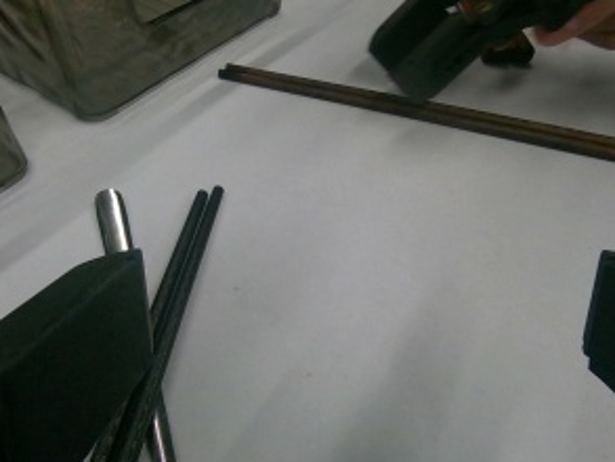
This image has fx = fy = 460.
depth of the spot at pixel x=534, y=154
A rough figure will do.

9 inches

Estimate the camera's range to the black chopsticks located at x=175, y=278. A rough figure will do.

6 inches

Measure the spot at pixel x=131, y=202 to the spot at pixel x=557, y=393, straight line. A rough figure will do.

7 inches

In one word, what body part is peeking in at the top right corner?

Hand

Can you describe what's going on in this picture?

A white surface is seen from between two dark gripper jaws, with several thin sticks and a shiny metal rod lying on it. Greyish-green containers sit at the upper left. At the upper right, part of a hand is visible beside a dark device.

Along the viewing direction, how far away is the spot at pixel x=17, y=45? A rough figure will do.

8 inches

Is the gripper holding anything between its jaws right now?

No, nothing

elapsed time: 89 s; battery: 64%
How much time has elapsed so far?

89 seconds

